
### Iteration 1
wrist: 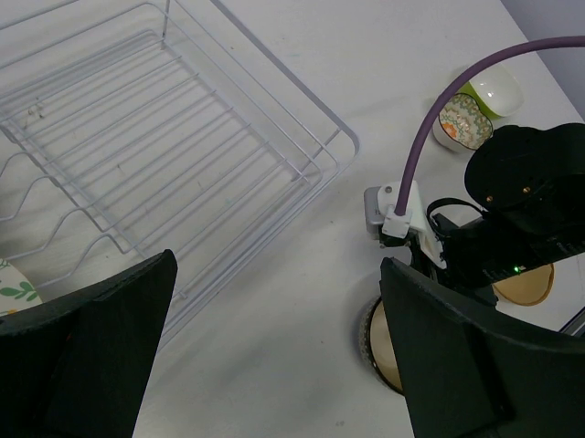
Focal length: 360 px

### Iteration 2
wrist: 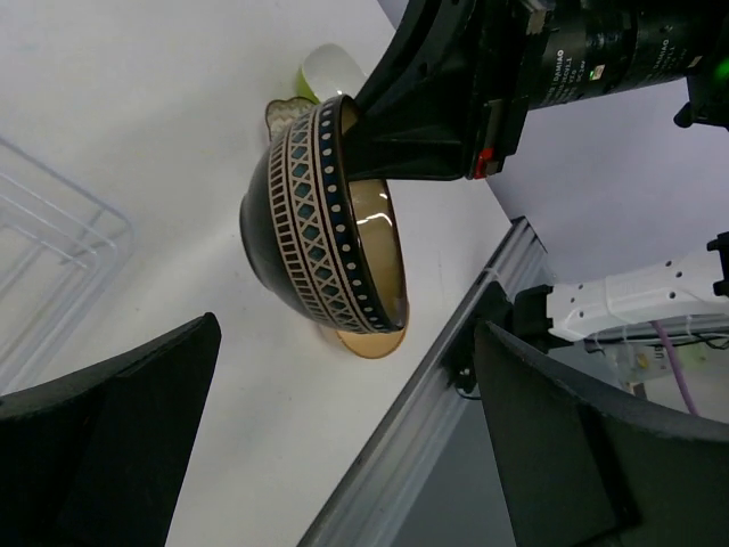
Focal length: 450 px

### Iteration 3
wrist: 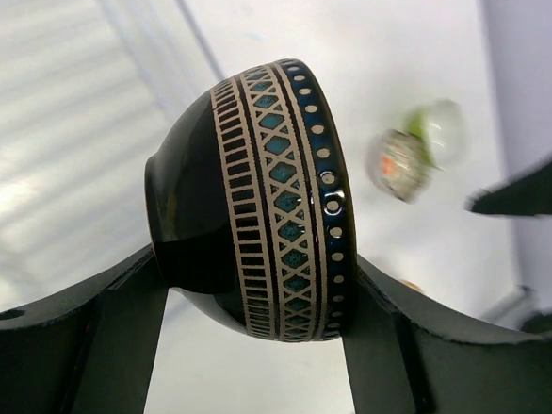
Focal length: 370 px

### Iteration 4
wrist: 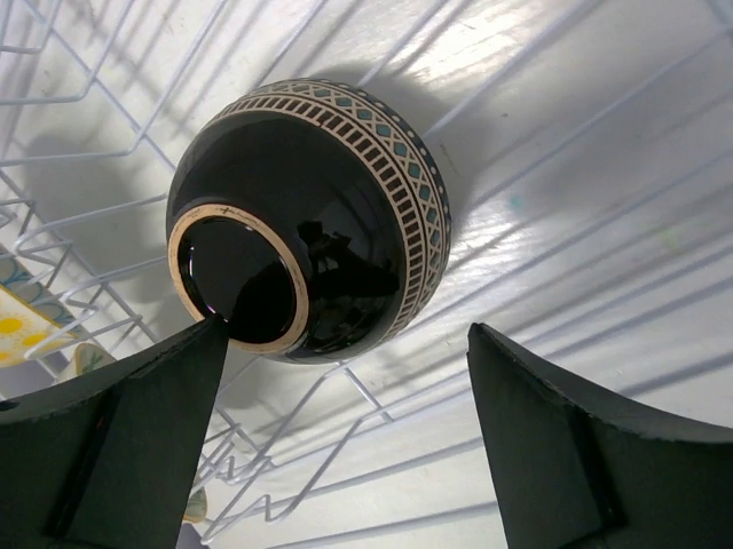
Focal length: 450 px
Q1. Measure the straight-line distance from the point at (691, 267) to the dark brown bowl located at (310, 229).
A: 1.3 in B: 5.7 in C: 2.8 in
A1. B

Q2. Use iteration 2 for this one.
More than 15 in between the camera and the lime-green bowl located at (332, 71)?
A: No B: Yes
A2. B

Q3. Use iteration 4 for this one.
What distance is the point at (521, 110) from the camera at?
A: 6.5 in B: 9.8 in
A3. A

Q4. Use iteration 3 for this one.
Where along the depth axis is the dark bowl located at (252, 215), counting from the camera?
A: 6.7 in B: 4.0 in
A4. B

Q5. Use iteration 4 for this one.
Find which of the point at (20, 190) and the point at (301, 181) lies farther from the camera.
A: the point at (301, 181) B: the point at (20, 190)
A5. B

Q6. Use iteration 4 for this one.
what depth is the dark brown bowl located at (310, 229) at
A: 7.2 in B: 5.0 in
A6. B

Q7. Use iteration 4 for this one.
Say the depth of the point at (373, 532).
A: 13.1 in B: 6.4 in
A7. A

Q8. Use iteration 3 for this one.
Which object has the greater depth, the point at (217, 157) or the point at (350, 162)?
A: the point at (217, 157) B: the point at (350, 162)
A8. B

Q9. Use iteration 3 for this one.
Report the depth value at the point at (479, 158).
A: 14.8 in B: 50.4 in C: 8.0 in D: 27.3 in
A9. D

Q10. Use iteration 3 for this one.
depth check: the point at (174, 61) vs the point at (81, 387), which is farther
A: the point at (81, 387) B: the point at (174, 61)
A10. B

